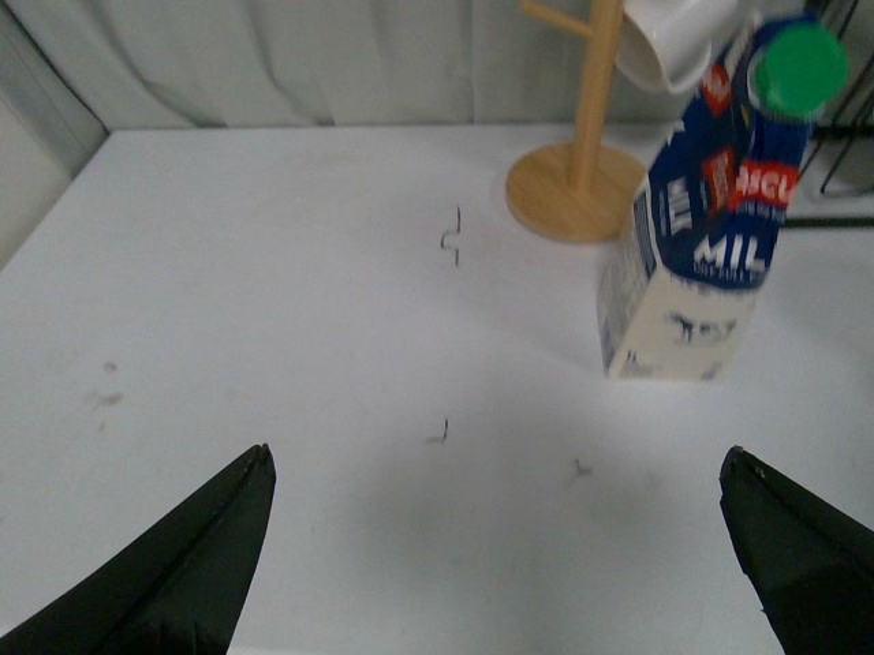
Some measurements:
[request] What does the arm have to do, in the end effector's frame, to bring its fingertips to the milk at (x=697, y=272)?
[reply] right 113 mm, then down 32 mm, then forward 157 mm
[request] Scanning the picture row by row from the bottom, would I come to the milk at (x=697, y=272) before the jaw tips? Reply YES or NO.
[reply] NO
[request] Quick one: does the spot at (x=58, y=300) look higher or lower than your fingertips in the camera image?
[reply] higher
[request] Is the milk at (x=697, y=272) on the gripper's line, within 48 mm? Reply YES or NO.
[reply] NO
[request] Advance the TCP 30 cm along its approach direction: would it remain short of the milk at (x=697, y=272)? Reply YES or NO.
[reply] NO
